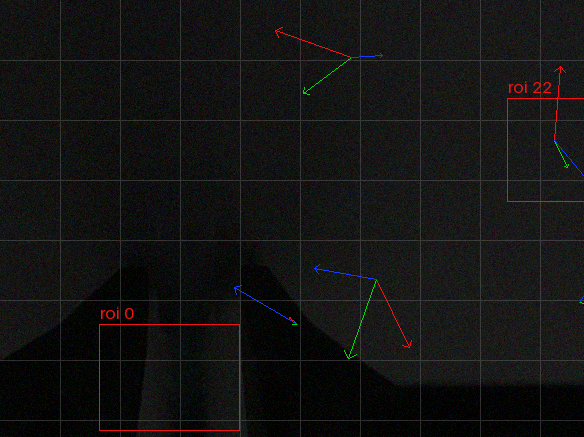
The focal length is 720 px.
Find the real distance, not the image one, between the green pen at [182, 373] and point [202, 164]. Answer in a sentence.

It's about 5.1 centimeters.

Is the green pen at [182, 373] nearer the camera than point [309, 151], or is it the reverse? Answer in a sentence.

Point [309, 151] is closer.

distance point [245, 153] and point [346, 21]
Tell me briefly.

Straight line: 3.0 centimeters.

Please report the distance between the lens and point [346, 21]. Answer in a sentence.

That's 11.8 centimeters.

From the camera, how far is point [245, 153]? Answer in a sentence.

That's 13.1 centimeters.

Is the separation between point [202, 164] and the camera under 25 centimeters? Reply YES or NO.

YES

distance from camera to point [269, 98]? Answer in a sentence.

It's 12.5 centimeters away.

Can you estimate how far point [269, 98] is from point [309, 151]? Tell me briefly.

About 1.5 centimeters.

